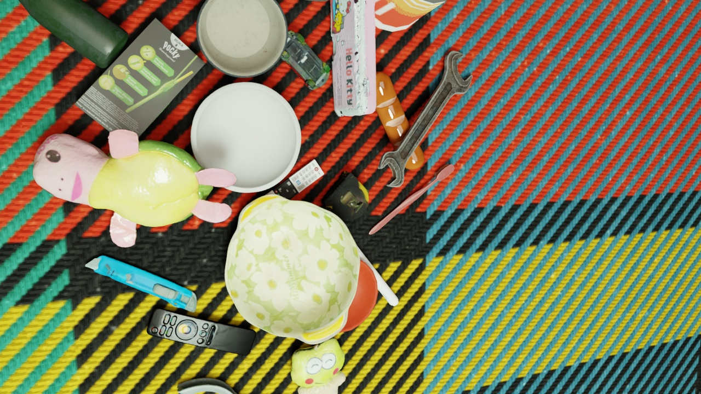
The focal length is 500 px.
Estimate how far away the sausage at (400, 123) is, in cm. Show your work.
Edges: (376, 72), (418, 168)
Physical span parallel to the image plane ≈ 16.3 cm
Span in pixels = sqrt((418 - 376)^2 + (168 - 72)^2) = 105 px
Distance from the camera = focal length * physical span / span in pixels = 500 * 16.3 / 105 = 77.6 cm
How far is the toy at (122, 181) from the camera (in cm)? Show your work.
Edges: (37, 151), (229, 216)
Physical span parallel to the image plane ≈ 25.6 cm
Span in pixels = sqrt((229 - 37)^2 + (216 - 151)^2) = 203 px
Distance from the camera = focal length * physical span / span in pixels = 500 * 25.6 / 203 = 63.1 cm
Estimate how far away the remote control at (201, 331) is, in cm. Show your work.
Edges: (150, 320), (253, 344)
Physical span parallel to the image plane ≈ 15.3 cm
Span in pixels = sqrt((253 - 150)^2 + (344 - 320)^2) = 106 px
Distance from the camera = focal length * physical span / span in pixels = 500 * 15.3 / 106 = 72.2 cm
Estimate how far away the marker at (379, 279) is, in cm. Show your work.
Edges: (357, 251), (397, 303)
Physical span parallel to the image plane ≈ 10.8 cm
Span in pixels = sqrt((397 - 357)^2 + (303 - 251)^2) = 66 px
Distance from the camera = focal length * physical span / span in pixels = 500 * 10.8 / 66 = 81.8 cm
